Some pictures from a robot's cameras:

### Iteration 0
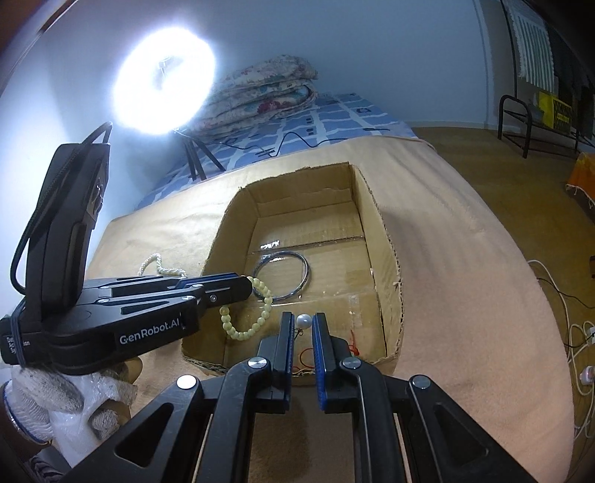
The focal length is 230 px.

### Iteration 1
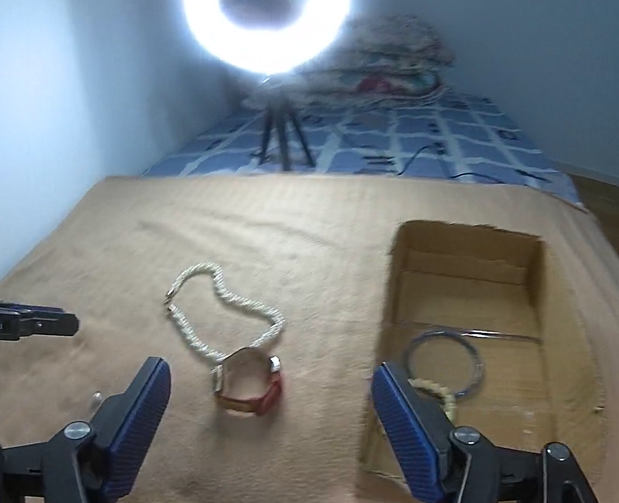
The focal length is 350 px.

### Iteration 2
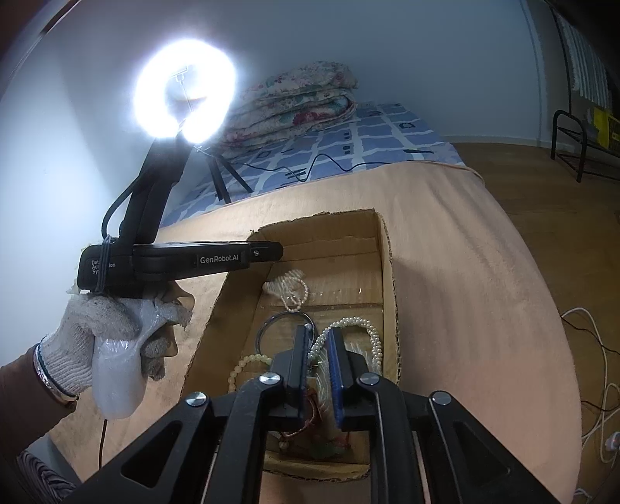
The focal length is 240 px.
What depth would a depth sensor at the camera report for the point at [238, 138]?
Approximately 99.0 cm.
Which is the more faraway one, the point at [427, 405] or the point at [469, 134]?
The point at [469, 134].
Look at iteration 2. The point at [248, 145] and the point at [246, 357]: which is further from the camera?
The point at [248, 145].
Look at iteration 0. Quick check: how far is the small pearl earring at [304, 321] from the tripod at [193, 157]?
Approximately 59.9 cm.
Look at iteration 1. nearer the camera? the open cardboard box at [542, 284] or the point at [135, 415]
The point at [135, 415].
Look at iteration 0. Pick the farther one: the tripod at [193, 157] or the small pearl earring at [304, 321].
The tripod.
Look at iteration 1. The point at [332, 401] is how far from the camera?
Approximately 26.0 cm.
